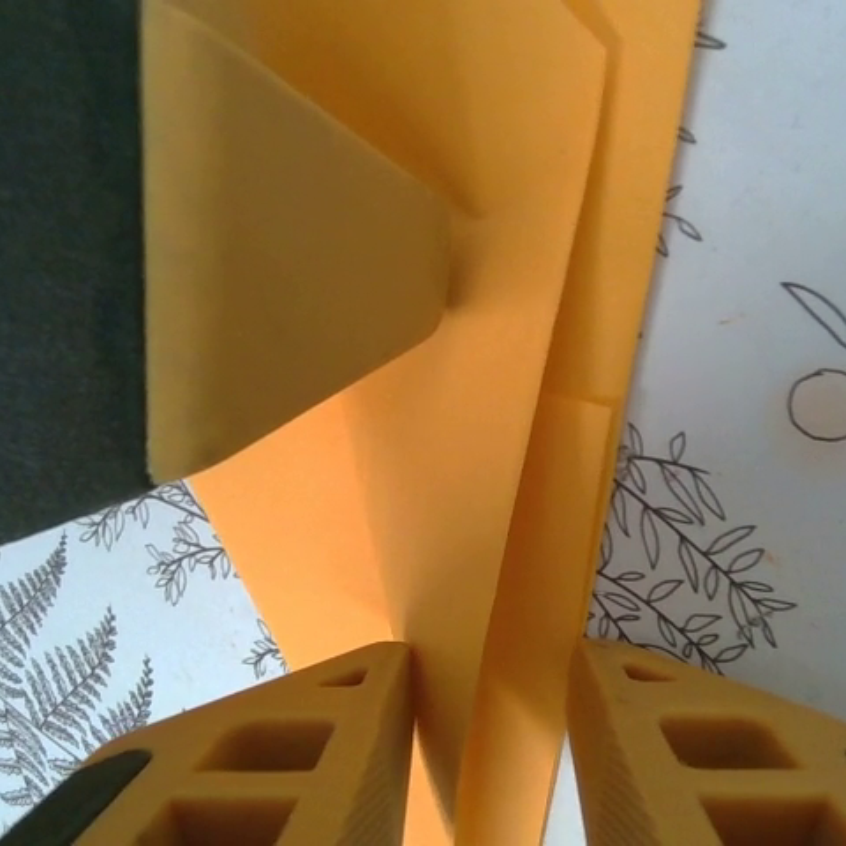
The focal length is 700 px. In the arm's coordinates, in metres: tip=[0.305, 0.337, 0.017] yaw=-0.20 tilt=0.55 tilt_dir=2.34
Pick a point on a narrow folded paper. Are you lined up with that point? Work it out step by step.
Narrow folded paper: pixel (508, 459)
Where the gripper would land: (502, 668)
Error right in the picture ~ 0.002 m
Error up in the picture ~ 0.030 m
Picture right, in the arm's axes = (cos(yaw), sin(yaw)) = (cos(-0.20), sin(-0.20)) = (0.980, -0.199)
Picture up, in the arm's axes = (-sin(yaw), cos(yaw)) = (0.199, 0.980)
Move = error right * picture right + error up * picture up = 0.002 * (0.980, -0.199) + 0.030 * (0.199, 0.980) = (0.008, 0.029) m
New position = tip + move = (0.305, 0.337) + (0.008, 0.029) = (0.313, 0.366) m
Length of the move = sqrt(0.008**2 + 0.029**2) = 0.030 m
Lined up (within 0.02 m)? 0.030 >= 0.02, so no
